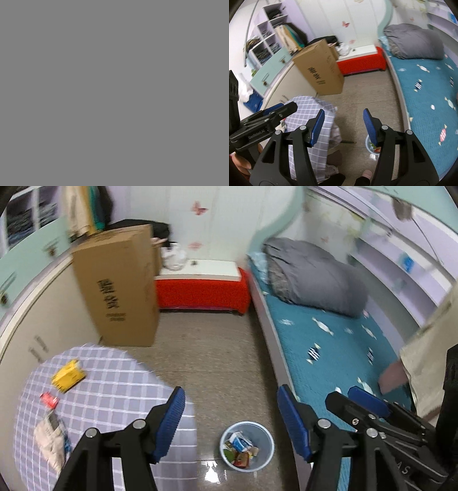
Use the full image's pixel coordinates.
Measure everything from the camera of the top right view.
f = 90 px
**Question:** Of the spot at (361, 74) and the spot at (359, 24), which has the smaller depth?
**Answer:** spot at (359, 24)

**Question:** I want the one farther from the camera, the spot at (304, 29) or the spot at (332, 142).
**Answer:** spot at (304, 29)

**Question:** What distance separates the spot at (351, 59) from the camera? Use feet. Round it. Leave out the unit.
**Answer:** 4

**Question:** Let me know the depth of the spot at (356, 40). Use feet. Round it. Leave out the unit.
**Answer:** 5

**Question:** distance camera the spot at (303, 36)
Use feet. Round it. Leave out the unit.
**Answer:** 4

